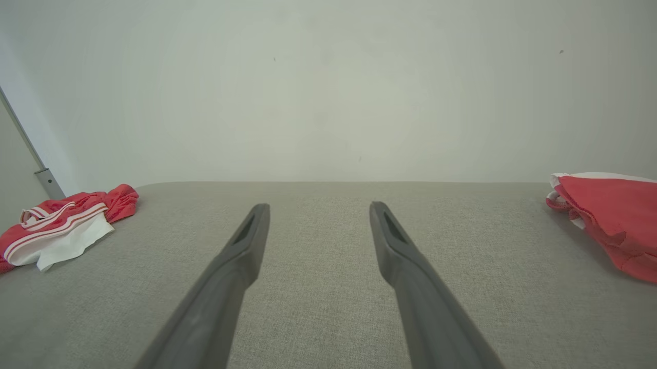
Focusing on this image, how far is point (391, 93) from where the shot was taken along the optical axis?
544 mm

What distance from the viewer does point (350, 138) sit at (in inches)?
24.07

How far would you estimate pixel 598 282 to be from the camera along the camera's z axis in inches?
8.69

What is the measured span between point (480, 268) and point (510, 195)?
0.197 meters

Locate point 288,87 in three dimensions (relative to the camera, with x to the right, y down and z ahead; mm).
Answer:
(-98, -277, 597)

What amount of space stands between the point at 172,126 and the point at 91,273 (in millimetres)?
550

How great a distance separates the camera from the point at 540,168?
53.1cm

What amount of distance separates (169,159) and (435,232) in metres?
0.820

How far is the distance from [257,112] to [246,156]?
0.132 metres

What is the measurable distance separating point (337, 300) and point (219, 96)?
0.629m

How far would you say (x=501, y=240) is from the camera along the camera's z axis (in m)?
0.286

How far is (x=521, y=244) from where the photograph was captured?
276mm

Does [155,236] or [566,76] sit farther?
[566,76]

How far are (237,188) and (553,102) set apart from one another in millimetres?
648

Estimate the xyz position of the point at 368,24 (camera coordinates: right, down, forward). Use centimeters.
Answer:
(7.8, -36.3, 50.1)

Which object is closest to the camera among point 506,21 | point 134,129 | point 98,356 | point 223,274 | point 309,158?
point 223,274

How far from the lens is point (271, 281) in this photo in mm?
267

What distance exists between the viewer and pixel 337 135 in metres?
0.616

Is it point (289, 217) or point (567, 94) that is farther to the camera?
point (567, 94)

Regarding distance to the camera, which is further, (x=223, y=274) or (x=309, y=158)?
(x=309, y=158)

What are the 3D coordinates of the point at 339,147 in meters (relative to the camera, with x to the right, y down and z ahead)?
(0.023, -0.140, 0.630)

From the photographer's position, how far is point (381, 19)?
492 millimetres

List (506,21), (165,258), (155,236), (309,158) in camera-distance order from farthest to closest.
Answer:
(309,158)
(506,21)
(155,236)
(165,258)
